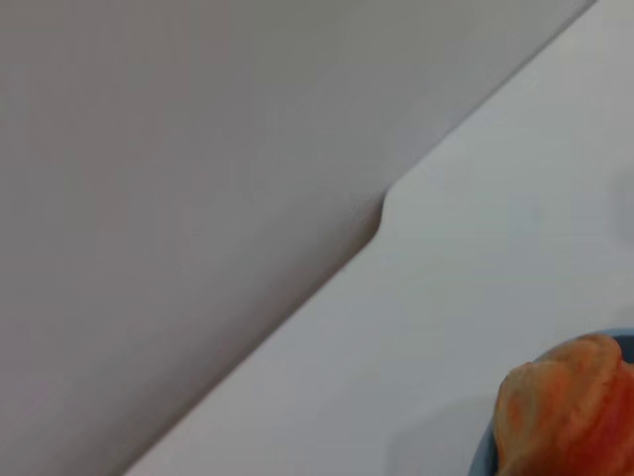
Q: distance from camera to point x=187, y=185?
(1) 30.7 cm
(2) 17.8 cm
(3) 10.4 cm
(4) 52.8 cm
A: (1) 30.7 cm
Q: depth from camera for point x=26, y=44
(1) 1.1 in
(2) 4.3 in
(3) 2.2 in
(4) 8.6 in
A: (4) 8.6 in
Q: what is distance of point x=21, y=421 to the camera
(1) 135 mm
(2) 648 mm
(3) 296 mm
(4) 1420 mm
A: (3) 296 mm
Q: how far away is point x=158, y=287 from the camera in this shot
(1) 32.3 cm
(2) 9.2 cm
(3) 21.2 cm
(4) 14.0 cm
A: (1) 32.3 cm
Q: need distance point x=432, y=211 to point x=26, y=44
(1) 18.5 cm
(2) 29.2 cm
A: (2) 29.2 cm
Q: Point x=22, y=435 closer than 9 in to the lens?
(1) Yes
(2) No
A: (2) No
